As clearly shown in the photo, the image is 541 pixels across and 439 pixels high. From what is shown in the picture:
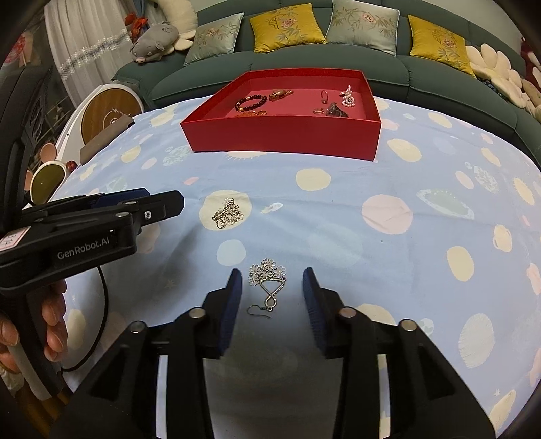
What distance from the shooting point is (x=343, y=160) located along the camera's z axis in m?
0.21

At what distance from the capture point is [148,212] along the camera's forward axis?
11.3 centimetres

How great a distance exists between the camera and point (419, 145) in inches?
8.36

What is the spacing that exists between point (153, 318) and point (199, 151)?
0.723ft

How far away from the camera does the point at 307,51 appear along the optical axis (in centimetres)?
72.9

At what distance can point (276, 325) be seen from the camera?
0.411 feet

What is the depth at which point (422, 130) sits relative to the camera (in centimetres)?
23.2

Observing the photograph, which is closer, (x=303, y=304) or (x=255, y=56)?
(x=303, y=304)

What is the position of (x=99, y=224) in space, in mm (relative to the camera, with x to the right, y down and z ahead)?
(-73, 2, 66)

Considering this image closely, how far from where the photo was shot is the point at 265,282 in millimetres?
146

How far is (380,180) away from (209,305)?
18.8 cm

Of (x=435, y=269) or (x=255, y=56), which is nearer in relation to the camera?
(x=435, y=269)

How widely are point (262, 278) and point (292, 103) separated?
0.30 metres

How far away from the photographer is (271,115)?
0.20 meters

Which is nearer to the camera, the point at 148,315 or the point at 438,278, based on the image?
the point at 438,278

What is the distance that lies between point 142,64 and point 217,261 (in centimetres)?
149.8

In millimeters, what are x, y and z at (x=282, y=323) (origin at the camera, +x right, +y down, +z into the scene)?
(8, 69, 126)
